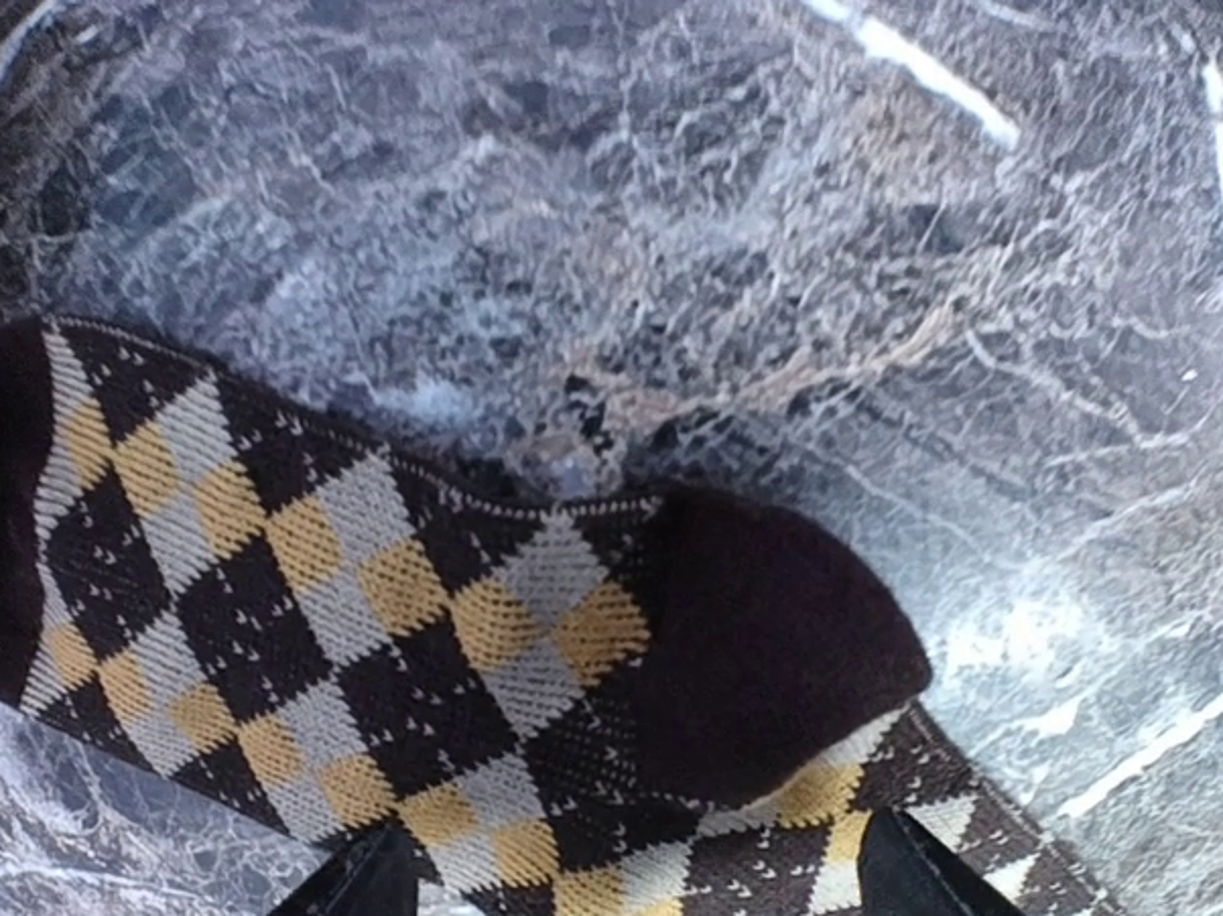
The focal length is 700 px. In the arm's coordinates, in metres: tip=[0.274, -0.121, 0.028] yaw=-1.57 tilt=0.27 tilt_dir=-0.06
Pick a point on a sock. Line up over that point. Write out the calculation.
Sock: at (628, 715)
Spot straight below the gripper: (636, 814)
Error right in the picture ~ -0.001 m
Error up in the picture ~ 0.019 m
Picture right, in the arm's axes = (cos(yaw), sin(yaw)) = (cos(-1.57), sin(-1.57)) = (0.001, -1.000)
Picture up, in the arm's axes = (-sin(yaw), cos(yaw)) = (1.000, 0.001)
Move = error right * picture right + error up * picture up = -0.001 * (0.001, -1.000) + 0.019 * (1.000, 0.001) = (0.019, 0.001) m
Goal = tip + move = (0.274, -0.121) + (0.019, 0.001) = (0.293, -0.120) m
Length of the move = sqrt(0.019**2 + 0.001**2) = 0.019 m
Lined up to begin with (within 0.02 m)? 0.019 < 0.02, so yes
